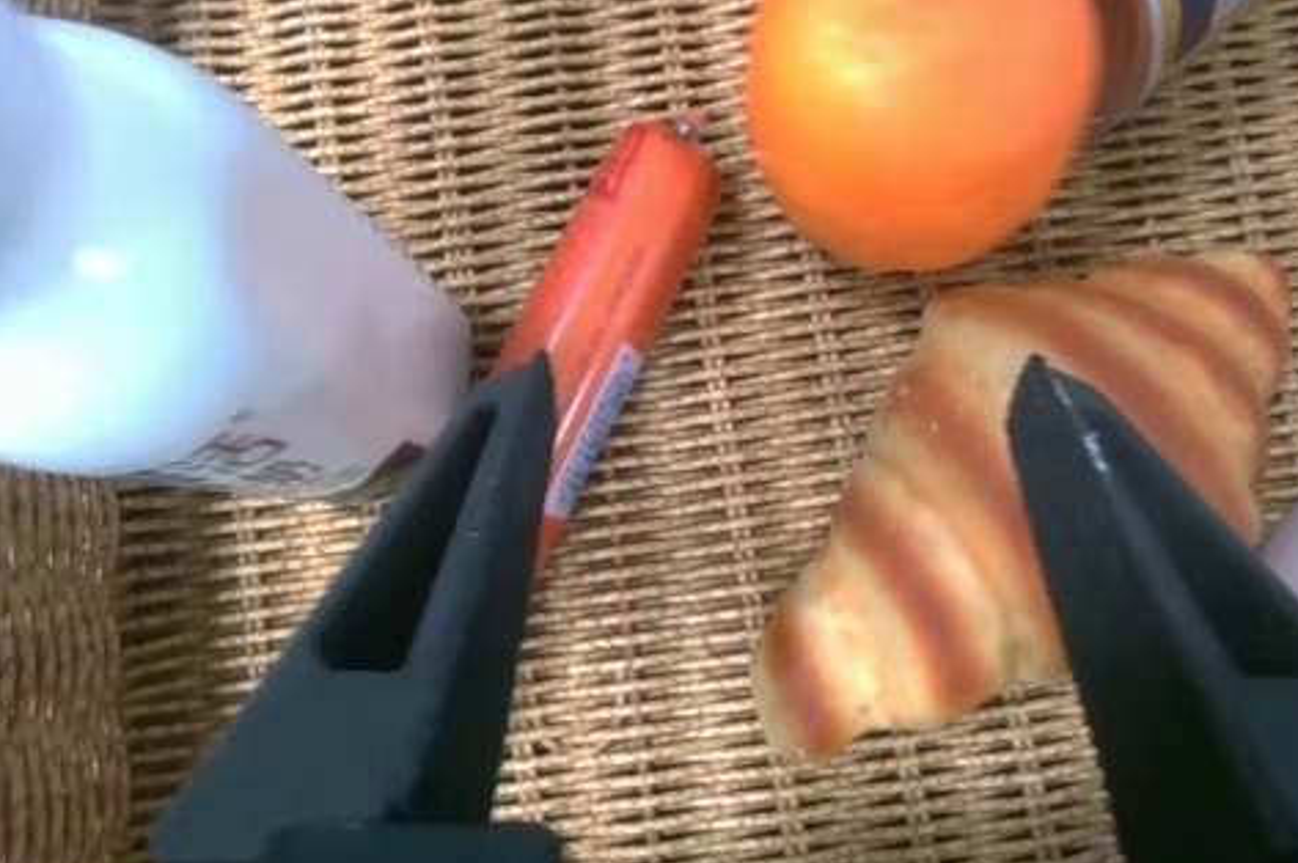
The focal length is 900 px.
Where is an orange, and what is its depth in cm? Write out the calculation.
Position in the image: (919, 89)
Edges: (743, 101), (1098, 101)
Size in pixels = 1098 - 743 = 355 px
True size ≈ 6.8 cm
Depth = focal length · true size / size in pixels = 900 · 6.8 / 355 = 17.2 cm
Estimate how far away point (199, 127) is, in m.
0.105
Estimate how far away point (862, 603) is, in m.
0.179
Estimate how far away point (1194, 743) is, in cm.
8.3
